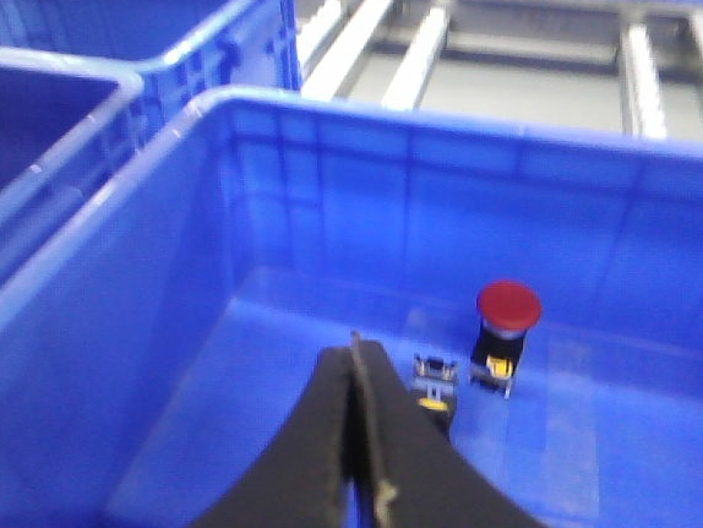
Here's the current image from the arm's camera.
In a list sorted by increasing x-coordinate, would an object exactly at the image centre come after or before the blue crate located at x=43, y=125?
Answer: After
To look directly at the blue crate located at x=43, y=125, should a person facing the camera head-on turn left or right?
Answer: Right
